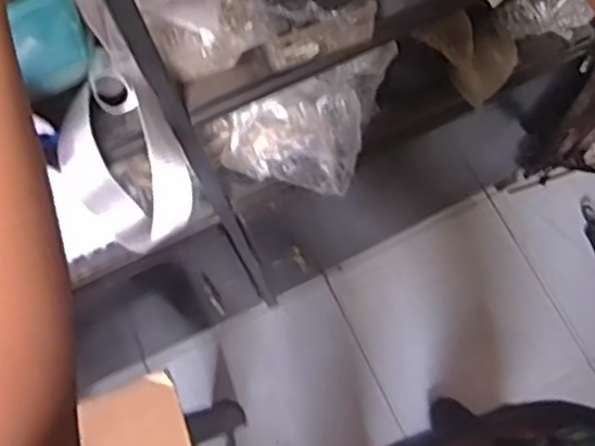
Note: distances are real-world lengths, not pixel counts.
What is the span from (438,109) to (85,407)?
3.080 ft

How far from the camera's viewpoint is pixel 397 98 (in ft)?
4.955

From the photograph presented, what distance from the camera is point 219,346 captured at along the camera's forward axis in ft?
4.979

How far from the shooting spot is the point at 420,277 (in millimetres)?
1554

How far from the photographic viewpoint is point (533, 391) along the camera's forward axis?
146.3cm

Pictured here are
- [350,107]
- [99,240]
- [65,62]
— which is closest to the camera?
[65,62]

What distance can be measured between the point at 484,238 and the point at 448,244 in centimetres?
7.9

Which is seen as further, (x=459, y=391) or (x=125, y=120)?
(x=459, y=391)

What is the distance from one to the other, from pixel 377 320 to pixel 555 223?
439 mm

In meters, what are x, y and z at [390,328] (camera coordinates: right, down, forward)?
(0.196, 0.215, 1.525)

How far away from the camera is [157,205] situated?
67.0cm

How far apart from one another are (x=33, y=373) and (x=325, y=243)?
4.258 ft

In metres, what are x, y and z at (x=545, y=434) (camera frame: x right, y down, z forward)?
(0.190, 0.160, 0.558)

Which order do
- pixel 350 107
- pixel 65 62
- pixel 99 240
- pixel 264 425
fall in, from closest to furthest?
pixel 65 62 < pixel 99 240 < pixel 350 107 < pixel 264 425

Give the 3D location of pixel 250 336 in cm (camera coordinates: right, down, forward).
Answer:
(-9.1, 22.8, 152.7)

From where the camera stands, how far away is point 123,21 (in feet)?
1.636

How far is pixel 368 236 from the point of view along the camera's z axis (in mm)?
1555

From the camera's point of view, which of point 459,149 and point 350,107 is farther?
point 459,149

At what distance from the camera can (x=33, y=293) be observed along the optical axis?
0.247m

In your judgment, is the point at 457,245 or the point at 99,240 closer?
the point at 99,240

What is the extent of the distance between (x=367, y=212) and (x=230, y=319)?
358 mm

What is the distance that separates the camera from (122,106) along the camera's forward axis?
638 millimetres

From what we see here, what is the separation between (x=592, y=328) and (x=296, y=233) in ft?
2.106
